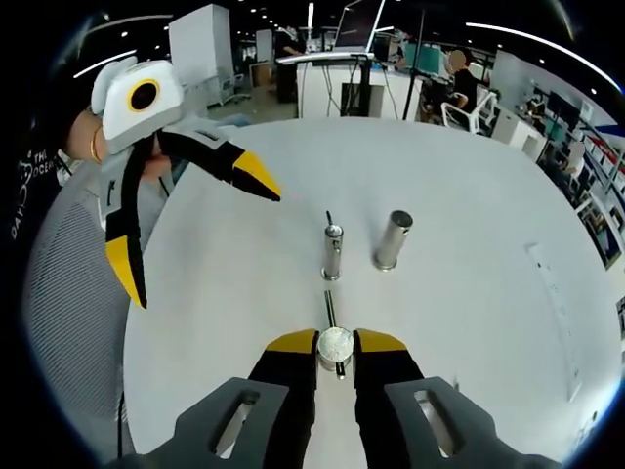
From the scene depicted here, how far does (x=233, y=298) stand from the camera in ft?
0.59

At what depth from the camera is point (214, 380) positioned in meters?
0.13

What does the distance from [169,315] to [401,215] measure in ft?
0.81

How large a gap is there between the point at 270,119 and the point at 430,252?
2664 mm

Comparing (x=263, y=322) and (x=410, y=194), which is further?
(x=410, y=194)

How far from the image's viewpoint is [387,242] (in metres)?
0.18

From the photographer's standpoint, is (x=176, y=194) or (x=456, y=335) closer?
(x=456, y=335)

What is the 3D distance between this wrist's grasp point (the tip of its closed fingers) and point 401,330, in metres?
0.08

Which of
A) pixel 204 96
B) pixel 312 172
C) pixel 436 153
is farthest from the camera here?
pixel 204 96

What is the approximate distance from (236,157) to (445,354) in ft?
0.82

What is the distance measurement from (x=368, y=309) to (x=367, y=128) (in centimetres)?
40.4

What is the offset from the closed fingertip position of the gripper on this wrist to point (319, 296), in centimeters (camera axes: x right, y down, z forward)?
(-0.9, -0.8, 6.0)

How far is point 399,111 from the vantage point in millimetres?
1682

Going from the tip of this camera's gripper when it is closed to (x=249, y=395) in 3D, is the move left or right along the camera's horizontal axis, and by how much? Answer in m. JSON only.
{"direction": "left", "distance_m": 0.029}

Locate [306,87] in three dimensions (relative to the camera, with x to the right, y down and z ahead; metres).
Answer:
(-0.173, -1.360, 1.504)

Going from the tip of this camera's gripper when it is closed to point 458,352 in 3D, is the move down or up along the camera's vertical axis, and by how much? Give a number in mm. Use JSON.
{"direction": "down", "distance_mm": 47}

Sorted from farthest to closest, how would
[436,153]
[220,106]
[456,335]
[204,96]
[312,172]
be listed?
1. [220,106]
2. [204,96]
3. [436,153]
4. [312,172]
5. [456,335]

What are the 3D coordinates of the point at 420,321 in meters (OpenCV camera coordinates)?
(0.089, 0.078, 0.168)

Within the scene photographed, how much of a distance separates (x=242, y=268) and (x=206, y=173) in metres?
0.22

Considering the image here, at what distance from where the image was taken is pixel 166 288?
0.18m

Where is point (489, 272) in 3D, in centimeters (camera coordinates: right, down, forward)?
(20.6, 4.2, 19.7)

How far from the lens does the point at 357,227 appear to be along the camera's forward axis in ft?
0.78

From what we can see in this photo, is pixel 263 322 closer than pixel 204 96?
Yes

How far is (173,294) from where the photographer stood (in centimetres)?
17.6

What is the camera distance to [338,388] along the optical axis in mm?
134

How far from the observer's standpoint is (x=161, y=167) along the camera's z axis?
0.15 m

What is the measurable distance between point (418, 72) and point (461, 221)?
1.66m
